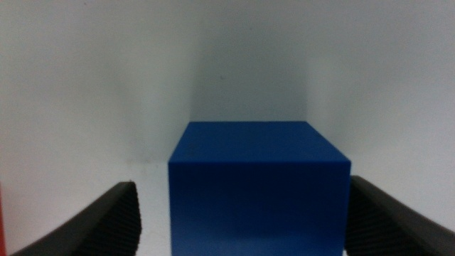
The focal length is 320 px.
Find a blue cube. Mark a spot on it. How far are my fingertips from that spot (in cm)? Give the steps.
Where the fingertips would meet: at (242, 216), depth: about 11.9 cm
Blue cube: at (259, 185), depth: about 9.9 cm
Forward = object depth - fingertip depth = 9.9 - 11.9 = -2.0 cm
Right of the fingertips: about 0.4 cm
Down from the fingertips: about -1.5 cm
Total distance = sqrt(forward^2 + right^2 + down^2) = sqrt((-2.0)^2 + 0.4^2 + (-1.5)^2) = 2.5 cm
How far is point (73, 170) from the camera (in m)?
0.134
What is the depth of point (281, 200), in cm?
10.1
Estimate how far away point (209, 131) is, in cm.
12.3
